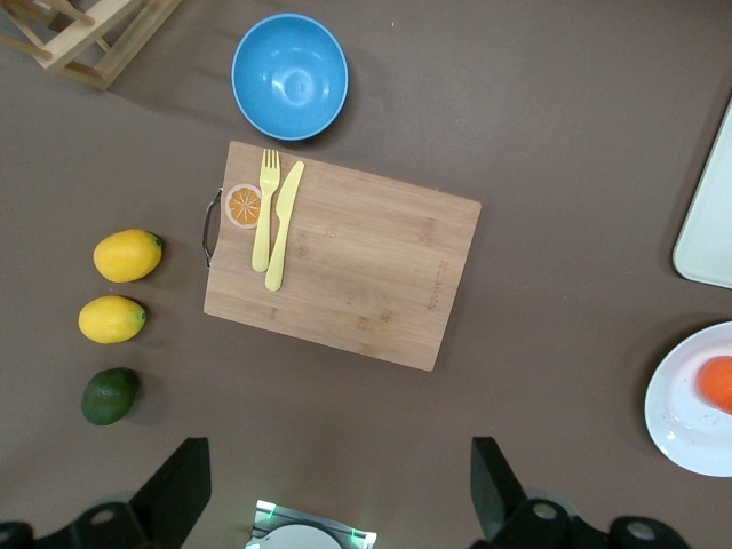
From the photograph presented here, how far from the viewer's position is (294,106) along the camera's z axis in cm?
54.7

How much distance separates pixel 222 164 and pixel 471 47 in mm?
343

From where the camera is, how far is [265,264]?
1.938ft

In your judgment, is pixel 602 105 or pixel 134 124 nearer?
pixel 602 105

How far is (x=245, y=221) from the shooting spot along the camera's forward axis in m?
0.58

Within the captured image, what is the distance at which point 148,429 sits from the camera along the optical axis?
67.5 centimetres

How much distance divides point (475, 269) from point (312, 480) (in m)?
0.40

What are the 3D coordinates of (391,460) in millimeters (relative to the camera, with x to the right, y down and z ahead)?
(33, 269, 658)

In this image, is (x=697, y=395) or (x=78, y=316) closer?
(x=697, y=395)

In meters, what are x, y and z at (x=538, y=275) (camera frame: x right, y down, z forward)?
(0.222, -0.006, 0.583)

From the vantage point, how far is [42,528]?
0.73 meters

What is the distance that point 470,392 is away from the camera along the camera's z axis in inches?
24.62

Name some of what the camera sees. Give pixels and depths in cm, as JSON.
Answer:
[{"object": "plate", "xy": [686, 424], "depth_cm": 60.9}]

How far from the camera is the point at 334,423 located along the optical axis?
0.65m

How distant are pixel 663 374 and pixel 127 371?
749mm

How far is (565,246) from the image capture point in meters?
0.57

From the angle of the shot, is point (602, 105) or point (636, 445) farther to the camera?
point (636, 445)

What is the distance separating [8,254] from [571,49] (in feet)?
2.62
